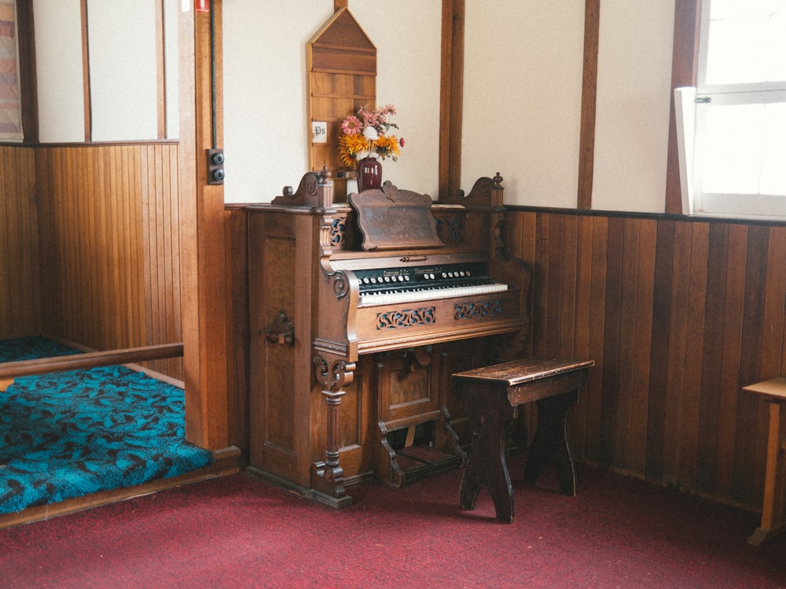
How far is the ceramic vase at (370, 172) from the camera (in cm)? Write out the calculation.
Edges: (369, 156), (369, 190)
True span: about 17.9 cm
Span in pixels = 190 - 156 = 34 px
Focal length: about 860 px
Distance from the camera = focal length * true span / span in pixels = 860 * 17.9 / 34 = 452.8 cm
